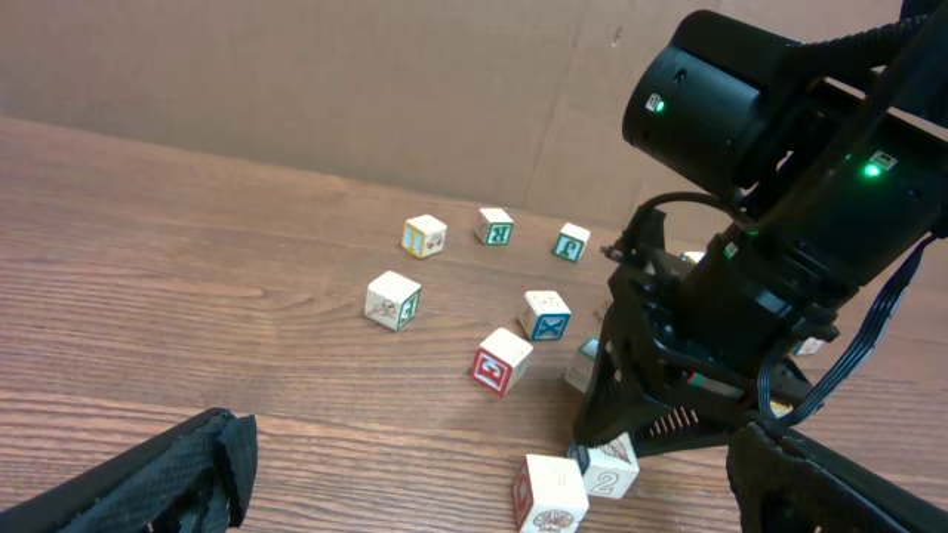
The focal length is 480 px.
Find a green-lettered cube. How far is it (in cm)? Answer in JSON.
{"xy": [495, 222], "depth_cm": 51.1}
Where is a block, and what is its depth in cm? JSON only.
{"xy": [551, 502], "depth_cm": 24.2}
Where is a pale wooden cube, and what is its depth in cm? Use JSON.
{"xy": [425, 230], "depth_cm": 45.8}
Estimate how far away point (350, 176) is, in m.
0.616
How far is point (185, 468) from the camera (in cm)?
7.7
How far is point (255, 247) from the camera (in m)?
0.422
